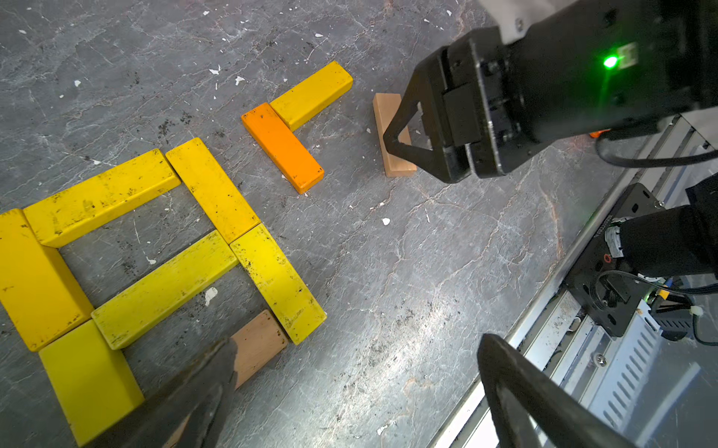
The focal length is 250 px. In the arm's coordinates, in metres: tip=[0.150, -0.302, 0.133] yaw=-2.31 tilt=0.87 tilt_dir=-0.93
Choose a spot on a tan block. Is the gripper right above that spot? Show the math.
Tan block: at (258, 344)
Going straight down, the gripper lands at: (326, 337)
Error right in the picture ≈ -0.049 m
Error up in the picture ≈ -0.003 m
Picture right, in the arm's axes = (cos(yaw), sin(yaw)) = (cos(-2.31), sin(-2.31)) = (-0.674, -0.739)
Picture up, in the arm's axes = (-sin(yaw), cos(yaw)) = (0.739, -0.674)
Move = error right * picture right + error up * picture up = -0.049 * (-0.674, -0.739) + (-0.003) * (0.739, -0.674) = (0.031, 0.038) m
New position = tip + move = (0.150, -0.302) + (0.031, 0.038) = (0.181, -0.264) m
Distance to move = sqrt(0.031^2 + 0.038^2) = 0.049 m
Lined up (within 0.02 m)? 0.049 >= 0.02, so no
